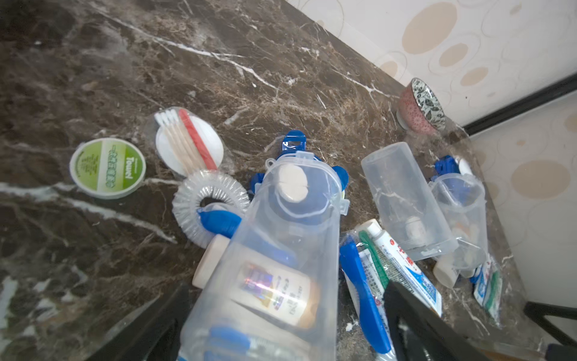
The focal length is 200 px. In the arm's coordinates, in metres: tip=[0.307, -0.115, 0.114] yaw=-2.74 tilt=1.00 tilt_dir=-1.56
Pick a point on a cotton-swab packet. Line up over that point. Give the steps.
Cotton-swab packet: at (188, 142)
Spot straight below the gripper: (225, 287)
Gap right in the picture ≈ -0.052 m
Gap up in the picture ≈ 0.118 m
Picture right, in the arm's axes = (cos(yaw), sin(yaw)) = (cos(-2.74), sin(-2.74)) = (-0.920, -0.391)
Picture up, in the arm's axes = (-sin(yaw), cos(yaw)) = (0.391, -0.920)
Move = gap right · picture right + gap up · picture up = -0.052 · (-0.920, -0.391) + 0.118 · (0.391, -0.920) = (0.094, -0.088) m
Target = tip + move = (0.307, -0.115) + (0.094, -0.088) = (0.401, -0.203) m
Distance to move = √(0.094² + (-0.088)²) = 0.129 m
Lined up to begin with (within 0.02 m)? 0.129 ≥ 0.02, so no
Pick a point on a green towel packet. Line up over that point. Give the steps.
Green towel packet: at (107, 168)
Spot straight below the gripper: (225, 287)
Gap right in the picture ≈ -0.104 m
Gap up in the picture ≈ 0.080 m
Picture right, in the arm's axes = (cos(yaw), sin(yaw)) = (cos(-2.74), sin(-2.74)) = (-0.920, -0.391)
Picture up, in the arm's axes = (-sin(yaw), cos(yaw)) = (0.391, -0.920)
Move = gap right · picture right + gap up · picture up = -0.104 · (-0.920, -0.391) + 0.080 · (0.391, -0.920) = (0.127, -0.033) m
Target = tip + move = (0.307, -0.115) + (0.127, -0.033) = (0.434, -0.148) m
Distance to move = √(0.127² + (-0.033)²) = 0.131 m
Lined up to begin with (within 0.02 m)? 0.131 ≥ 0.02, so no
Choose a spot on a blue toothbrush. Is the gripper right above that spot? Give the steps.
Blue toothbrush: at (362, 281)
Spot straight below the gripper: (225, 287)
Gap right in the picture ≈ 0.129 m
Gap up in the picture ≈ 0.003 m
Picture right, in the arm's axes = (cos(yaw), sin(yaw)) = (cos(-2.74), sin(-2.74)) = (-0.920, -0.391)
Picture up, in the arm's axes = (-sin(yaw), cos(yaw)) = (0.391, -0.920)
Move = gap right · picture right + gap up · picture up = 0.129 · (-0.920, -0.391) + 0.003 · (0.391, -0.920) = (-0.118, -0.053) m
Target = tip + move = (0.307, -0.115) + (-0.118, -0.053) = (0.189, -0.168) m
Distance to move = √((-0.118)² + (-0.053)²) = 0.129 m
Lined up (within 0.02 m)? 0.129 ≥ 0.02, so no
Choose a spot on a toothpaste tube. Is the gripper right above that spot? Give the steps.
Toothpaste tube: at (402, 265)
Spot straight below the gripper: (225, 287)
Gap right in the picture ≈ 0.172 m
Gap up in the picture ≈ 0.017 m
Picture right, in the arm's axes = (cos(yaw), sin(yaw)) = (cos(-2.74), sin(-2.74)) = (-0.920, -0.391)
Picture up, in the arm's axes = (-sin(yaw), cos(yaw)) = (0.391, -0.920)
Move = gap right · picture right + gap up · picture up = 0.172 · (-0.920, -0.391) + 0.017 · (0.391, -0.920) = (-0.152, -0.083) m
Target = tip + move = (0.307, -0.115) + (-0.152, -0.083) = (0.155, -0.198) m
Distance to move = √((-0.152)² + (-0.083)²) = 0.173 m
Lined up (within 0.02 m)? 0.173 ≥ 0.02, so no
